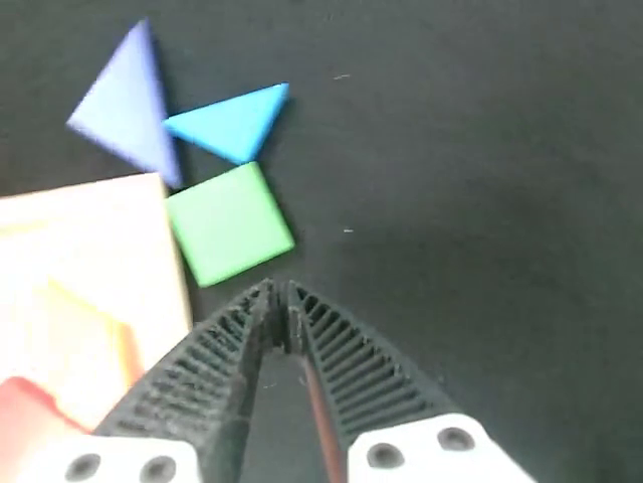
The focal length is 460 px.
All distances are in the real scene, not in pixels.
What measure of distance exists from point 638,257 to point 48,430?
22.4 centimetres

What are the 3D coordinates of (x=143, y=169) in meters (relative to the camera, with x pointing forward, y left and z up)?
(0.179, 0.067, 0.026)

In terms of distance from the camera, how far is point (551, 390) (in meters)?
0.168

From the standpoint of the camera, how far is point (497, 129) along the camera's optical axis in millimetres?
180

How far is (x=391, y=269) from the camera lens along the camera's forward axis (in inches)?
6.84

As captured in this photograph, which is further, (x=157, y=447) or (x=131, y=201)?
(x=131, y=201)

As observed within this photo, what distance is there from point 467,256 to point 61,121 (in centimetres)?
16.8

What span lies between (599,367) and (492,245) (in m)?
0.059

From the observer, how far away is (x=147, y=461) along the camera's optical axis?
0.071 meters

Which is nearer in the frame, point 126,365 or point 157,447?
point 157,447

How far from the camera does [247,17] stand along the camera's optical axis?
188mm

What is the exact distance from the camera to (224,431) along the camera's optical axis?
82mm

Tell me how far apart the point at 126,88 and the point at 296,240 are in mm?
89

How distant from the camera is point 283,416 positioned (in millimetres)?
168

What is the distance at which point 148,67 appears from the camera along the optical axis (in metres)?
0.180

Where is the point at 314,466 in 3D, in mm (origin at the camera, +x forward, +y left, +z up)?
(166, 0, -84)

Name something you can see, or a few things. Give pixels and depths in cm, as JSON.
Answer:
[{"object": "purple triangle", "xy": [126, 100], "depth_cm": 17.8}, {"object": "cyan triangle", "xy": [232, 122], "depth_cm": 17.7}, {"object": "green square", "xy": [228, 224], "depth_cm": 17.0}]

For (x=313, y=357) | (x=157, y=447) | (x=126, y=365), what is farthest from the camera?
(x=126, y=365)
